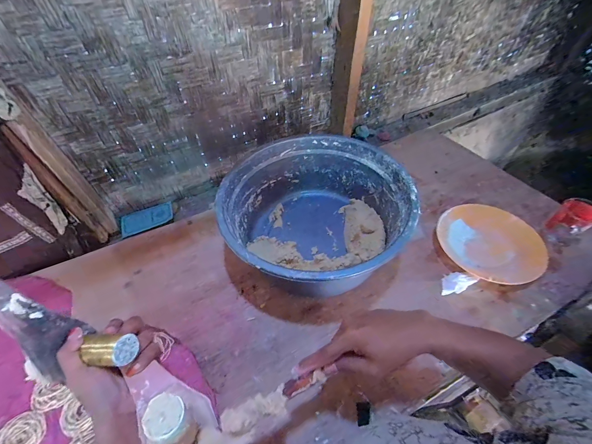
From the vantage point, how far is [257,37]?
0.717 metres

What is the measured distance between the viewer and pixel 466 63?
1056mm

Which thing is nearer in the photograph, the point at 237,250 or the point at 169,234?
the point at 237,250

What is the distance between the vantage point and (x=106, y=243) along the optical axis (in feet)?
2.672

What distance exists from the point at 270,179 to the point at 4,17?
592mm

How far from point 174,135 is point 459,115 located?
115.9cm

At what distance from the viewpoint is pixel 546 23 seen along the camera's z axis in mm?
982

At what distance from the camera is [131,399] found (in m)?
0.306

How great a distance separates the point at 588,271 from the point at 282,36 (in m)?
0.972

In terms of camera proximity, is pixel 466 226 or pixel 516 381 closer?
pixel 516 381

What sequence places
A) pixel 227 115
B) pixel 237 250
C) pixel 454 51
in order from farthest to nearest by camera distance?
pixel 454 51, pixel 227 115, pixel 237 250

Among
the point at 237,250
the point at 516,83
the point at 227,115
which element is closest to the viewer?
the point at 237,250

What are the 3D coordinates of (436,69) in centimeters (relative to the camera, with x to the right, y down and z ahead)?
(54.3, -58.8, 104.4)

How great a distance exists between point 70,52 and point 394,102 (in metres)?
1.023

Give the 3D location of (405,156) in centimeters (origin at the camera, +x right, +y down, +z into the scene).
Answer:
(38.1, -22.8, 94.0)

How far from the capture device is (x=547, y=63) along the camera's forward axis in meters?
1.162

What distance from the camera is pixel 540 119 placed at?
1.185 metres

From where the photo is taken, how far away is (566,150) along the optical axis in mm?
1280

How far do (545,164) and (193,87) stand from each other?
1.798 meters

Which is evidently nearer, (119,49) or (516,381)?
(516,381)

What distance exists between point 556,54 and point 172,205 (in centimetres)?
163.3

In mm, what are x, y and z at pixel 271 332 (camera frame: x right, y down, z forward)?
(-51, 225, 551)

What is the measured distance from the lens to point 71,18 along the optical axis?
543 millimetres
